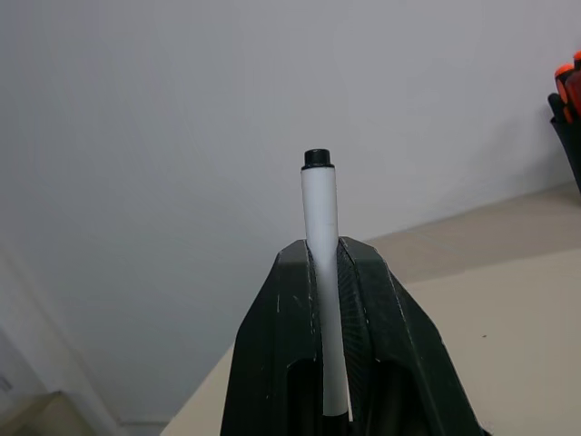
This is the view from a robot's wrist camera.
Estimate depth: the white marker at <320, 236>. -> 9.3 cm
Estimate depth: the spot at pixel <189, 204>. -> 77.3 cm
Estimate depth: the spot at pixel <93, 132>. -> 79.2 cm
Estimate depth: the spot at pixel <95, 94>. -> 76.5 cm
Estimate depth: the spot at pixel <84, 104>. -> 77.9 cm
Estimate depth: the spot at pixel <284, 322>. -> 6.5 cm
